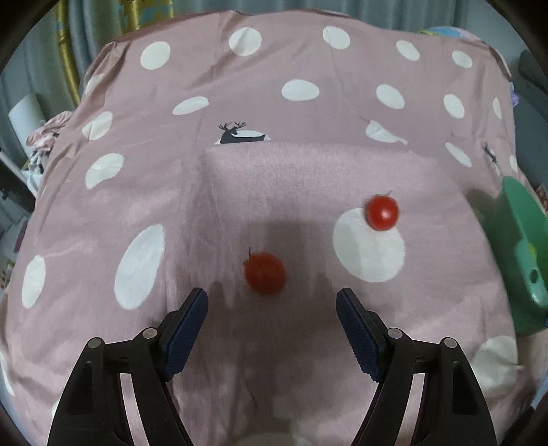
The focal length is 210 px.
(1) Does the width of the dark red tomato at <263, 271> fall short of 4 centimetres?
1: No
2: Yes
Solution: 2
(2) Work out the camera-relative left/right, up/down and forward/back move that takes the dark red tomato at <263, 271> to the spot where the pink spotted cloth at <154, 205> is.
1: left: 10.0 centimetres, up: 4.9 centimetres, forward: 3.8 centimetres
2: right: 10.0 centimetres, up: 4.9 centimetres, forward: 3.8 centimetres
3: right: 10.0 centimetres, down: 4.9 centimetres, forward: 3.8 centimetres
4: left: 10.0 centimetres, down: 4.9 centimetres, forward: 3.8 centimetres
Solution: 1
